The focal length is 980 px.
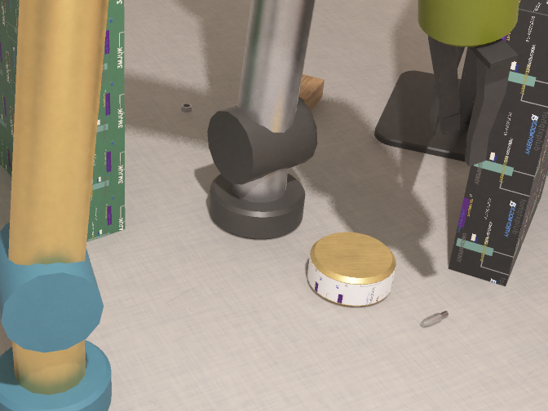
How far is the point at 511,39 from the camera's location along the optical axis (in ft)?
2.87

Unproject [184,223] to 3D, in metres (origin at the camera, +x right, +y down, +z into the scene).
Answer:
(-0.096, 0.019, 1.051)

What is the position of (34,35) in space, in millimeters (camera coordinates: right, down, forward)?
(-152, -108, 618)

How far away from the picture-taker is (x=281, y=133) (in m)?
0.99

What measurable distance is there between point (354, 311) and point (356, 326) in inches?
0.86

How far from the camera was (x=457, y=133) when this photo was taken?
4.105ft

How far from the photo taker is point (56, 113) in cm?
64.2

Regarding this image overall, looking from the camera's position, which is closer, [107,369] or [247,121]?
[107,369]

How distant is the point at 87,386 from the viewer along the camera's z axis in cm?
78.4

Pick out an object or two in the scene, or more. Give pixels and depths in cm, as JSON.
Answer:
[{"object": "can", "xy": [351, 269], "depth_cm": 94.5}]

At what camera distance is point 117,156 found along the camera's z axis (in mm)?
977

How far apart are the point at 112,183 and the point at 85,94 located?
351mm

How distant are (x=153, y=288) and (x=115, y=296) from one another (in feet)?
0.13

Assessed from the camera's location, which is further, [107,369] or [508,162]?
[508,162]

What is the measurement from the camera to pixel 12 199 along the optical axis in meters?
0.69

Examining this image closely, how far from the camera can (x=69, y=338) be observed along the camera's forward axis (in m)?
0.73

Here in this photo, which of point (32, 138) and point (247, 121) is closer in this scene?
point (32, 138)

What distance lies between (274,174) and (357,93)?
0.37 meters
